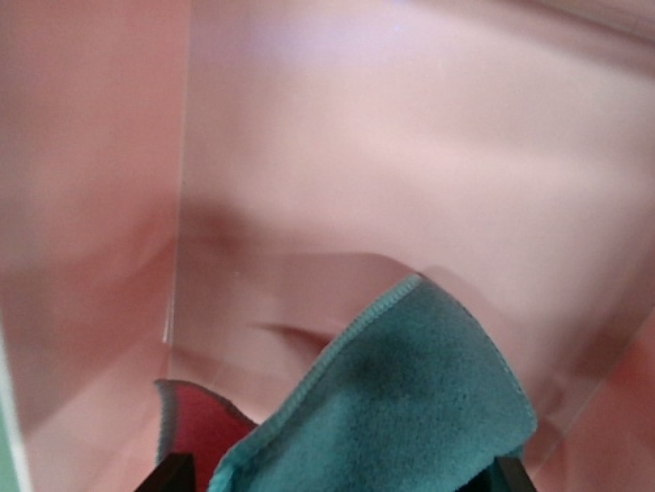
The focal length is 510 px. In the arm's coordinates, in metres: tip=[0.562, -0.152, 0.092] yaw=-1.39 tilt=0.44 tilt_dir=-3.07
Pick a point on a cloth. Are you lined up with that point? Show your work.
Cloth: at (379, 452)
Going straight down, the gripper lands at: (349, 467)
Offset right in the picture ≈ 0.010 m
Offset up in the picture ≈ 0.011 m
Picture right, in the arm's axes = (cos(yaw), sin(yaw)) = (cos(-1.39), sin(-1.39)) = (0.180, -0.984)
Picture up, in the arm's axes = (-sin(yaw), cos(yaw)) = (0.984, 0.180)
Move = offset right * picture right + offset up * picture up = 0.010 * (0.180, -0.984) + 0.011 * (0.984, 0.180) = (0.013, -0.008) m
New position = tip + move = (0.562, -0.152) + (0.013, -0.008) = (0.575, -0.160) m
Distance to move = sqrt(0.013^2 + (-0.008)^2) = 0.015 m
Lined up (within 0.02 m)? 0.015 < 0.02, so yes
